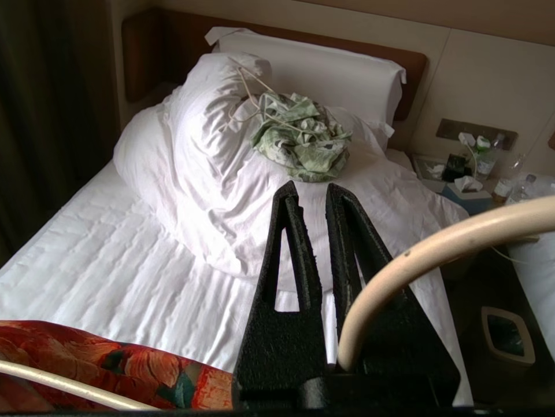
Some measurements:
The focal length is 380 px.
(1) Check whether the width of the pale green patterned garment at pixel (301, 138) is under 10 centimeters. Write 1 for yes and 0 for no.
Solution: 0
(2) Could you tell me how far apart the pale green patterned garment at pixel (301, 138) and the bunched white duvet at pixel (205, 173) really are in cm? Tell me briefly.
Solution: roughly 26.8 centimeters
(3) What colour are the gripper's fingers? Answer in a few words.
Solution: They are black.
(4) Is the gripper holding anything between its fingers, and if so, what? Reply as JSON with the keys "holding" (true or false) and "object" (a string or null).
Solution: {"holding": false, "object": null}
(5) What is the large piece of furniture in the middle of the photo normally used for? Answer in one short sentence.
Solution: It is used for sleeping or resting on.
